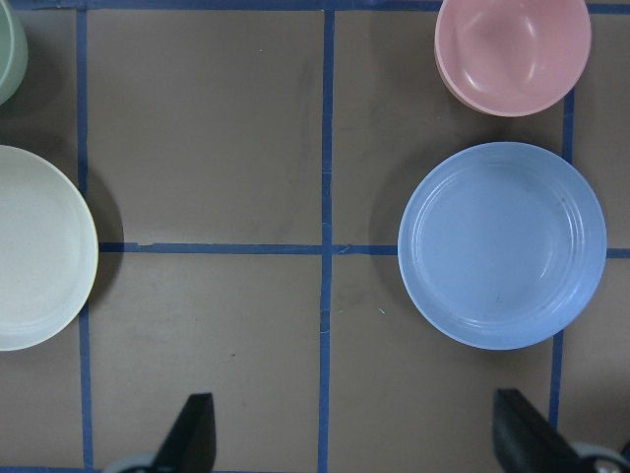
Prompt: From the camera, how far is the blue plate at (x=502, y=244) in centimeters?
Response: 46.1

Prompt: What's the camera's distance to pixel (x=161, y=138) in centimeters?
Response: 45.8

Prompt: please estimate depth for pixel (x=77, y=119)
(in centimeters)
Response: 45.7

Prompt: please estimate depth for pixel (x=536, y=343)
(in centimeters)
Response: 47.0

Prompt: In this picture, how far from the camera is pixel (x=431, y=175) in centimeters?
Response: 43.4

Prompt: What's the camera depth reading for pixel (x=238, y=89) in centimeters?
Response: 45.4

